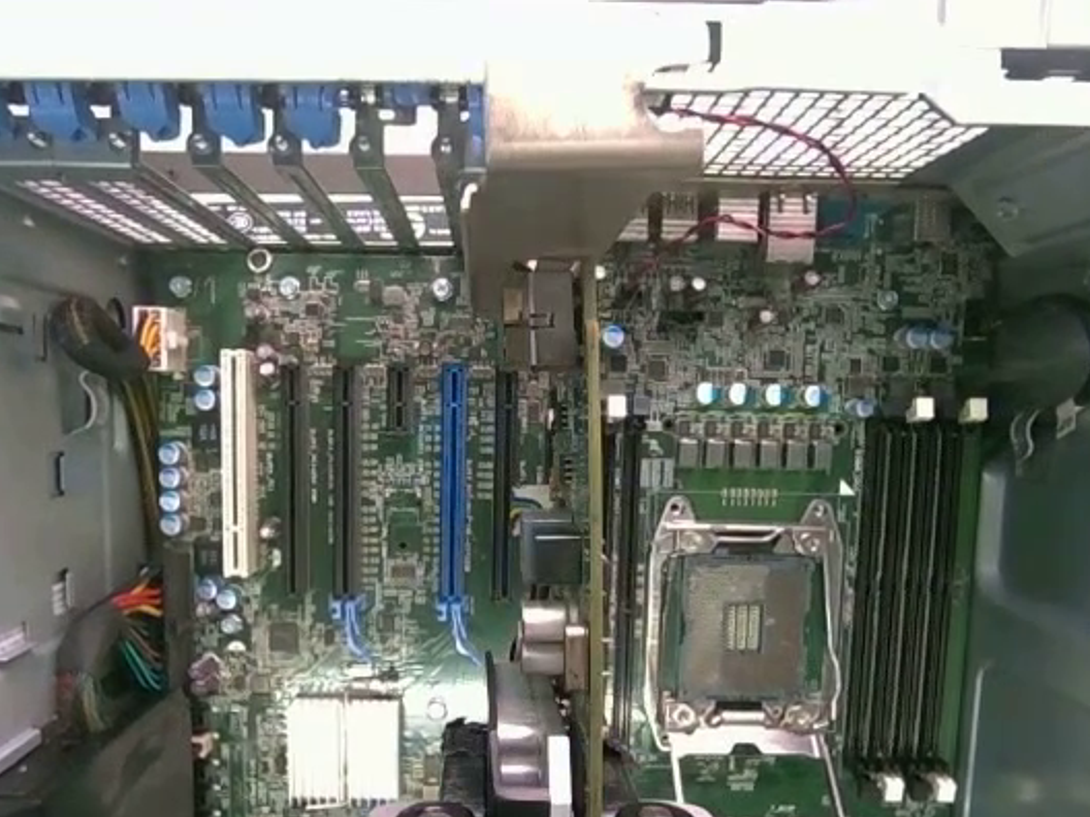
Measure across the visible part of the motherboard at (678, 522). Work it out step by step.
Actual size ≈ 31.6 cm
Endpoints: (161, 505), (972, 533)
Size in the image = sqrt((972 - 161)^2 + (533 - 505)^2) = 811 px
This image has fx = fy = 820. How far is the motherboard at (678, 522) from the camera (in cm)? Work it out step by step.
Distance from the camera = focal length * actual size / size in the image = 820 * 31.6 / 811 = 32.0 cm
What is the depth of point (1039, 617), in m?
0.283
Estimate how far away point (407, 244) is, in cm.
29.4
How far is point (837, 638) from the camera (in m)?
0.321
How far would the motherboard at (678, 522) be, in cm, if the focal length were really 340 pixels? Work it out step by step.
Distance from the camera = focal length * actual size / size in the image = 340 * 31.6 / 811 = 13.2 cm
